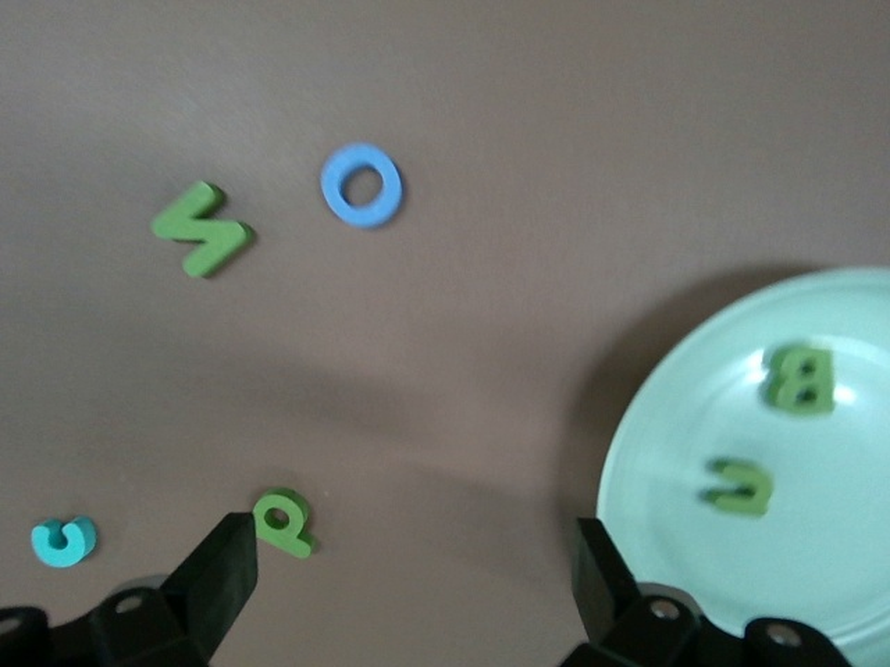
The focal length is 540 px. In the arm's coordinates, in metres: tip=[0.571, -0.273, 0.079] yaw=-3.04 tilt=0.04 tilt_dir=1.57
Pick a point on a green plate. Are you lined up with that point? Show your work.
Green plate: at (808, 562)
Going straight down, the gripper lands at: (427, 451)
Offset right in the picture ≈ 0.177 m
Offset up in the picture ≈ -0.057 m
Picture right, in the arm's axes = (cos(yaw), sin(yaw)) = (cos(-3.04), sin(-3.04)) = (-0.995, -0.101)
Picture up, in the arm's axes = (-sin(yaw), cos(yaw)) = (0.101, -0.995)
Move = offset right × picture right + offset up × picture up = 0.177 × (-0.995, -0.101) + (-0.057) × (0.101, -0.995) = (-0.182, 0.039) m
New position = tip + move = (0.571, -0.273) + (-0.182, 0.039) = (0.389, -0.234) m
Distance to move = √((-0.182)² + 0.039²) = 0.186 m
Lined up (within 0.02 m)? 0.186 ≥ 0.02, so no
